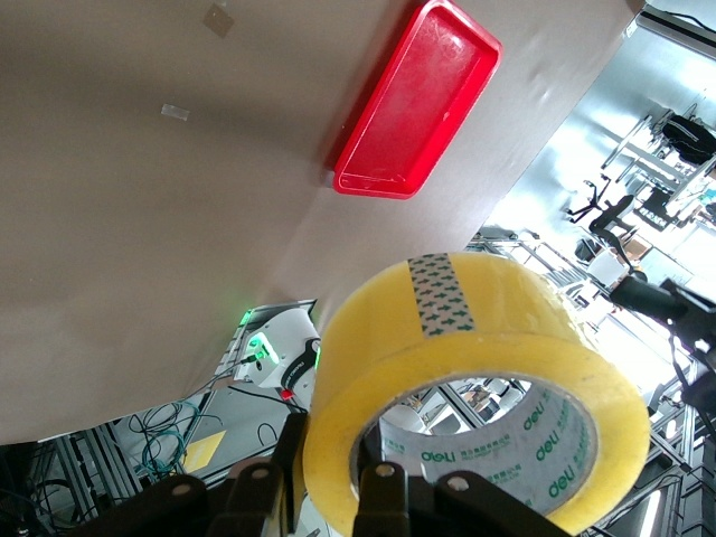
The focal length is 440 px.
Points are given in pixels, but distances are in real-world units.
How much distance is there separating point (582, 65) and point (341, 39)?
2.662 feet

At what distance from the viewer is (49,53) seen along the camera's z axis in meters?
0.40

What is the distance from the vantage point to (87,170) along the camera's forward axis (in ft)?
1.60

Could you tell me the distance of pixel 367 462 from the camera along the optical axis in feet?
0.42

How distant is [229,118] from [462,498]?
56.0 centimetres

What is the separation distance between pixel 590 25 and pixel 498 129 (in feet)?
0.98

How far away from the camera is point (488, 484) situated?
109mm

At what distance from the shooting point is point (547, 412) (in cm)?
16.5

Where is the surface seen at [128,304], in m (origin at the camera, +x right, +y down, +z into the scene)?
(-0.361, 0.049, 0.667)

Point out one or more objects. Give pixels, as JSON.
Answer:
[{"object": "tape", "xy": [477, 386]}]

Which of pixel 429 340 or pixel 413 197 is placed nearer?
pixel 429 340

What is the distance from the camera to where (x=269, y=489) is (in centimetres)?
11.1

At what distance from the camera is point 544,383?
11.9 centimetres

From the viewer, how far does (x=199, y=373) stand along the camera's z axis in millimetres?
939

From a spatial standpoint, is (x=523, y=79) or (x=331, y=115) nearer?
(x=331, y=115)

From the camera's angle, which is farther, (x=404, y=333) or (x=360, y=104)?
(x=360, y=104)

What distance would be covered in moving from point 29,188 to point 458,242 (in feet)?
3.78

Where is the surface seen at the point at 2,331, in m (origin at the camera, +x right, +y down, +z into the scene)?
(-0.465, 0.076, 0.557)
